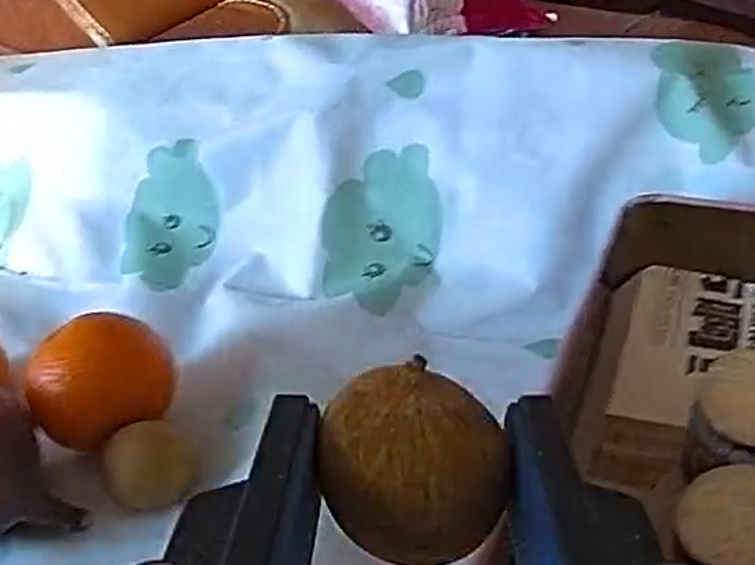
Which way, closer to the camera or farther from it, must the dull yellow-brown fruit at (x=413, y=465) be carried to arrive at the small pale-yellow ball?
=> Farther.
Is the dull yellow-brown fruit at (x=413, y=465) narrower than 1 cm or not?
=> No.
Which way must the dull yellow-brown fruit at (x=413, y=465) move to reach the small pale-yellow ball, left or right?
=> Left.
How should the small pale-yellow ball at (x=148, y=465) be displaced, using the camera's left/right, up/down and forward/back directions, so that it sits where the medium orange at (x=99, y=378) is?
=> Left: 1.6 cm; up: 2.2 cm; forward: 0.8 cm.
